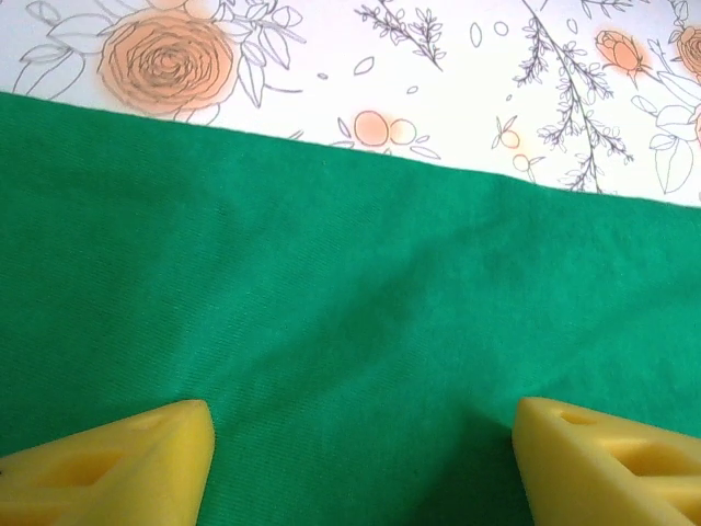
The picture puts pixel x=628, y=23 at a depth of 16.6 cm.
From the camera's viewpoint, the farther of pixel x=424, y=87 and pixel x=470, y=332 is pixel x=424, y=87.
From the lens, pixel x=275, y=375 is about 9.9 cm away.
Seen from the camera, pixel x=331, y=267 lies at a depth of 11.1 cm.
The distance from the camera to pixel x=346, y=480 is 9.4 cm.
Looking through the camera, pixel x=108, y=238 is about 10.5 cm away.
